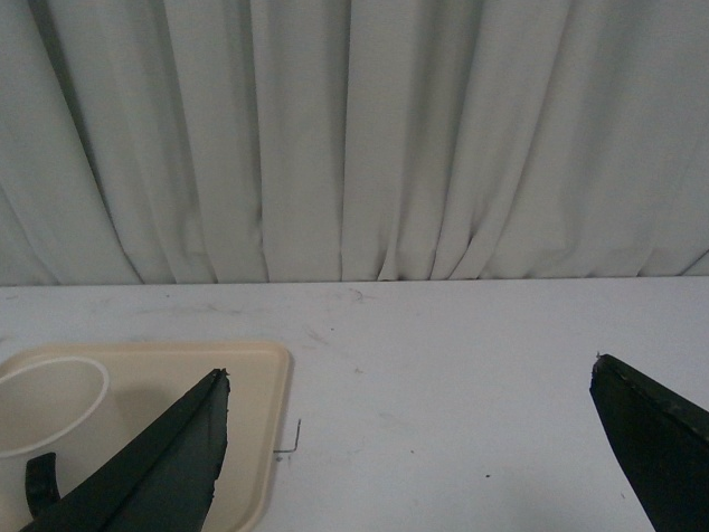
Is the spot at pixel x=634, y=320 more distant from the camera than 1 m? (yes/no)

no

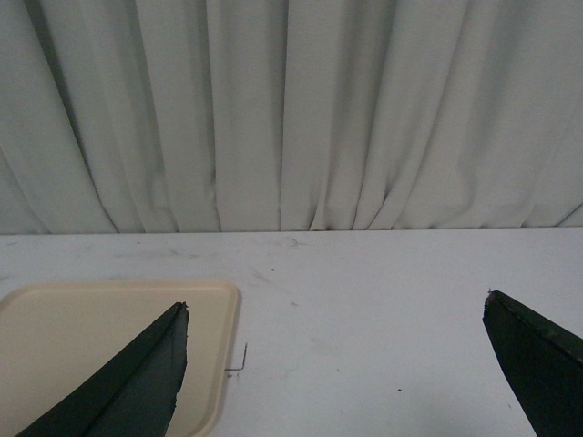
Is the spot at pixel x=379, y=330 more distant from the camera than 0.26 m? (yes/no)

yes

